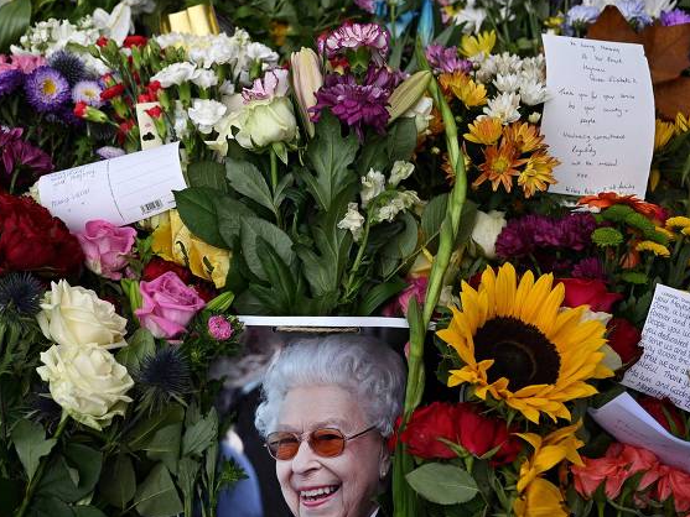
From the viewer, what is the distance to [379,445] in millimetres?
797

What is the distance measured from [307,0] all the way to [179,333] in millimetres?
783

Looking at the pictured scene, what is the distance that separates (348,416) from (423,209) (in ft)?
0.81

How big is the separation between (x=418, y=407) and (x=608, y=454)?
7.0 inches

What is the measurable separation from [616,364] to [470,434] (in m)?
0.16

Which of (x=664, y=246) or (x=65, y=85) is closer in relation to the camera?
(x=664, y=246)

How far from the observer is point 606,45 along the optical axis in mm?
1107

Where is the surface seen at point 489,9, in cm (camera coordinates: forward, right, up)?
(135, 23, 40)

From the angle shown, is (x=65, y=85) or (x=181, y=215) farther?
(x=65, y=85)

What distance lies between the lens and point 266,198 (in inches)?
34.1

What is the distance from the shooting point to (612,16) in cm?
118

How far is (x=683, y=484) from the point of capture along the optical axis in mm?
758

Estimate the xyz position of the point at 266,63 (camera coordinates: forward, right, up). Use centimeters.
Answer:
(111, -10, 25)

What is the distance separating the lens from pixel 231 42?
1061mm

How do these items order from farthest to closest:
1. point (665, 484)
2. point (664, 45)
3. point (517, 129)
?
point (664, 45), point (517, 129), point (665, 484)

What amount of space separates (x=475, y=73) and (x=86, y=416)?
2.07ft

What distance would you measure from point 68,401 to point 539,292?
0.42m

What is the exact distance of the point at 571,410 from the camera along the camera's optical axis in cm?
78

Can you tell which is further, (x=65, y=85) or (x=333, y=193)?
(x=65, y=85)

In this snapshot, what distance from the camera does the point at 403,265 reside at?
0.87 metres

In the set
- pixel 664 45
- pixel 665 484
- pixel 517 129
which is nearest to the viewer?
pixel 665 484

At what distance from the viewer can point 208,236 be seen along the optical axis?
88 cm

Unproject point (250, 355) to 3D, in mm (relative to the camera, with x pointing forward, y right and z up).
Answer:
(795, -87, -90)
